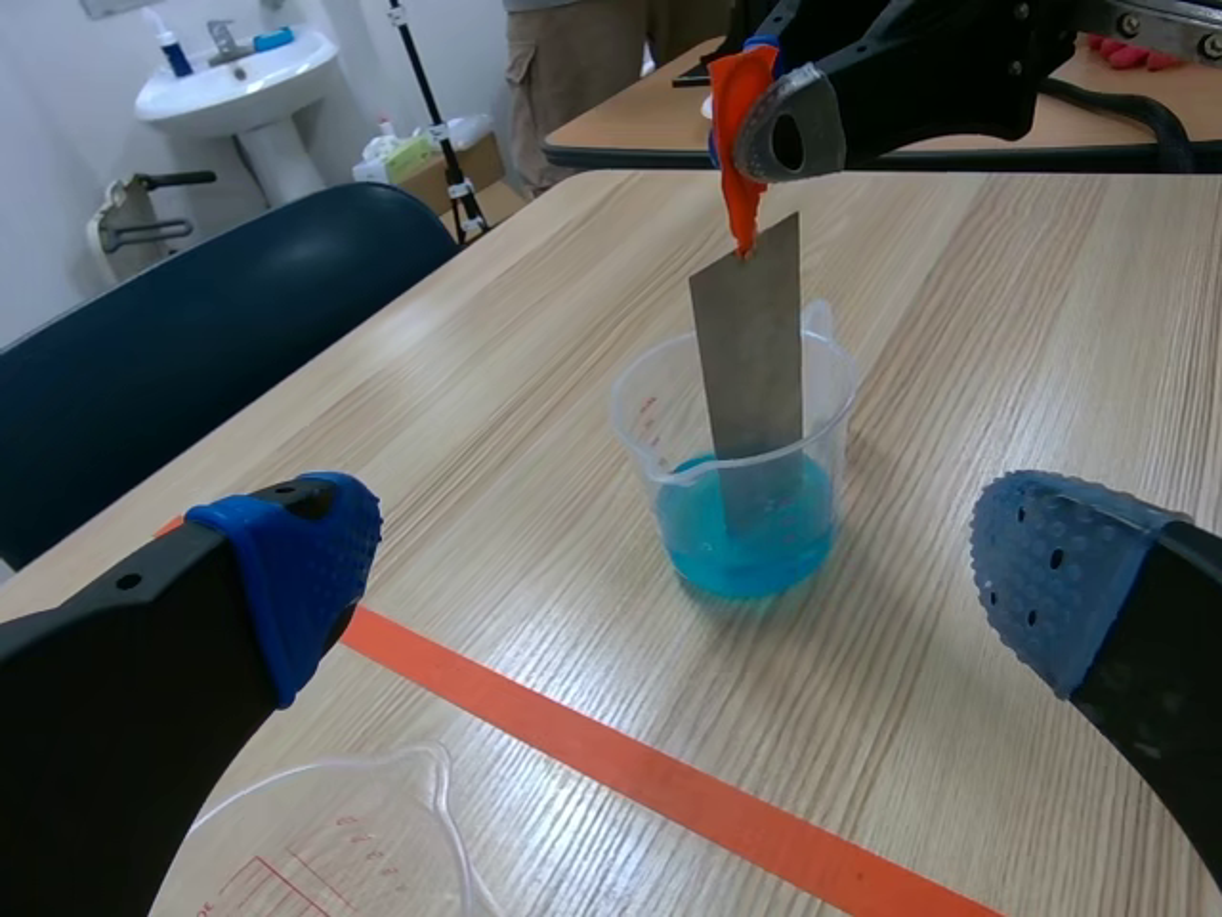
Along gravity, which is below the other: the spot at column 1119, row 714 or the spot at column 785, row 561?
the spot at column 785, row 561
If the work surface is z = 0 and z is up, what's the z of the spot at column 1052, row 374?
roughly 0.0 cm
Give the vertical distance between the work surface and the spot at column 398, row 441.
roughly 0.0 cm
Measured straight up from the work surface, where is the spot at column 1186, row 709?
roughly 17.4 cm
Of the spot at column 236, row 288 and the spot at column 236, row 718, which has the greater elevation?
the spot at column 236, row 718
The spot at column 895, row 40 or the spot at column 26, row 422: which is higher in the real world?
the spot at column 895, row 40
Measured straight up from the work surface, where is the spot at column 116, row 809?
roughly 19.5 cm
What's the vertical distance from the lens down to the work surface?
roughly 25.2 cm
